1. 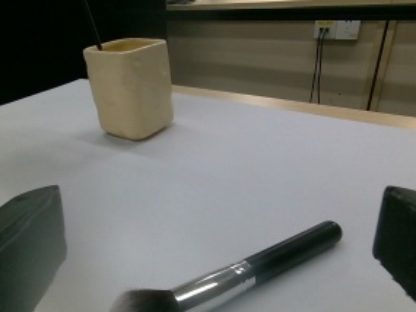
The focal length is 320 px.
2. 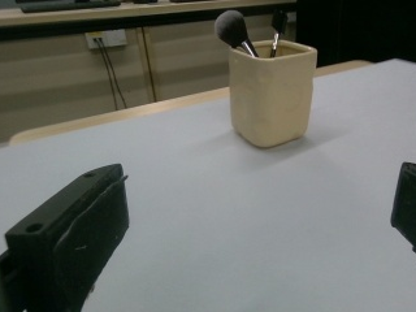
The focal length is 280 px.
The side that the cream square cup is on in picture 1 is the left.
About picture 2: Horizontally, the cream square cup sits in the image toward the right.
